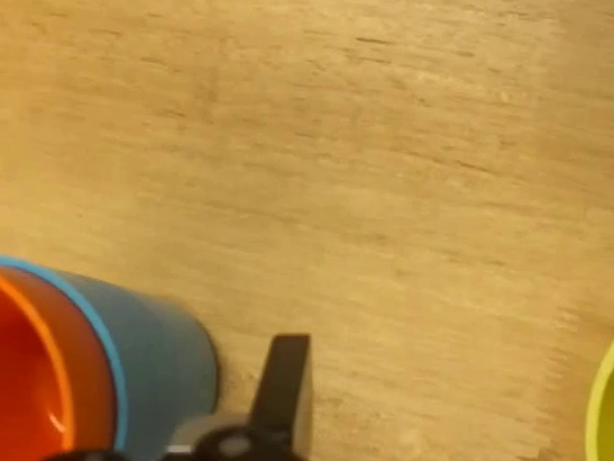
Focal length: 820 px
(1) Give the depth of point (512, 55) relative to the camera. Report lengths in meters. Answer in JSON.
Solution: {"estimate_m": 0.260}
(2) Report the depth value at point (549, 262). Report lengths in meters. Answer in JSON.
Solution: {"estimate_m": 0.252}
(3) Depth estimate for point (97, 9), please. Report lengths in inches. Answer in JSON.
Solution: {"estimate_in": 12.0}
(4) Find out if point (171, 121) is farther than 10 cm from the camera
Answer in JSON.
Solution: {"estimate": true}
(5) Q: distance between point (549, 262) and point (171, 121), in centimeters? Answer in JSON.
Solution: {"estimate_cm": 13.8}
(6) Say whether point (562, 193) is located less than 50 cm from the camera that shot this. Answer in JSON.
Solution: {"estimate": true}
